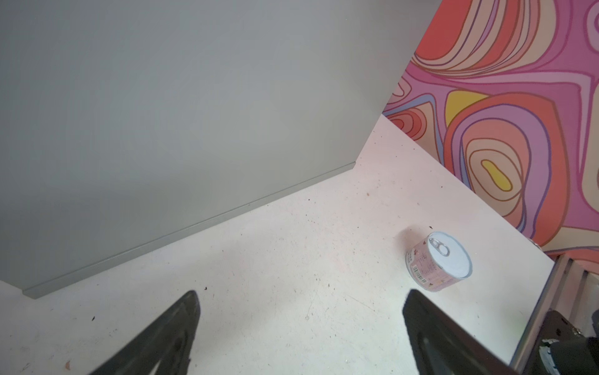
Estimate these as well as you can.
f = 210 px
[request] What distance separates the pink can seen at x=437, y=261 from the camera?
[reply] ~32.3 cm
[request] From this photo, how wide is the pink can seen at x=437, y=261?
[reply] ~9.5 cm
